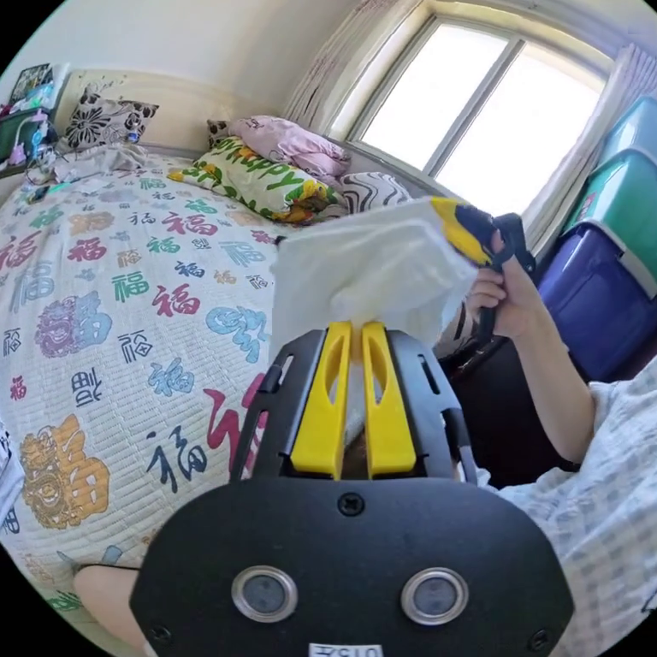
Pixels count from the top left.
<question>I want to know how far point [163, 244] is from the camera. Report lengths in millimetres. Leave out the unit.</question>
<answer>660</answer>
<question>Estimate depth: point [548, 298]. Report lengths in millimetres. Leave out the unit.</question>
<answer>532</answer>
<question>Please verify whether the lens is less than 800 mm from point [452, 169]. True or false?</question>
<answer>false</answer>
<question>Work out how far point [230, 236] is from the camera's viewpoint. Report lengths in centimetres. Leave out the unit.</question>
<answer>88.2</answer>
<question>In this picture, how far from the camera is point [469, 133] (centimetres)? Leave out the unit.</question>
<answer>107.5</answer>
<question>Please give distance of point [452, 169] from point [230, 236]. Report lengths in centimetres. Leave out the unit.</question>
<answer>144.2</answer>
